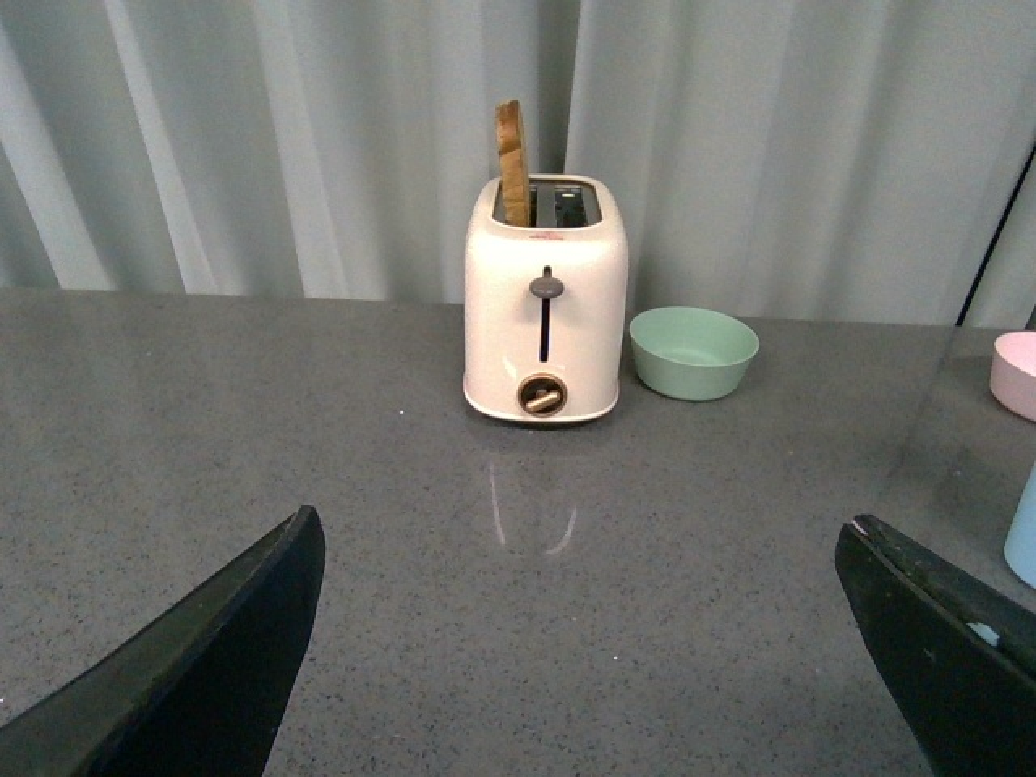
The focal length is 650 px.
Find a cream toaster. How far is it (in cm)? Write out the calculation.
Position in the image: (544, 284)
Edges: (464, 298), (625, 300)
Size in the image = √((625 − 464)² + (300 − 298)²) = 161 px
Real size ≈ 12.2 cm
Depth = focal length × real size ÷ size in the image = 650 × 12.2 ÷ 161 = 49.3 cm
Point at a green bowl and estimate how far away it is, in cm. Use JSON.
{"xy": [700, 343], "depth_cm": 66.6}
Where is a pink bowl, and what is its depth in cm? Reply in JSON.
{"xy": [1012, 379], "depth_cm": 58.2}
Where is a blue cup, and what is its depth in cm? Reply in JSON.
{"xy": [1020, 549], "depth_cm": 41.4}
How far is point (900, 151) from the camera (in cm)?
65.2
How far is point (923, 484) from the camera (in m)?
0.499
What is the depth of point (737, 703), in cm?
33.9
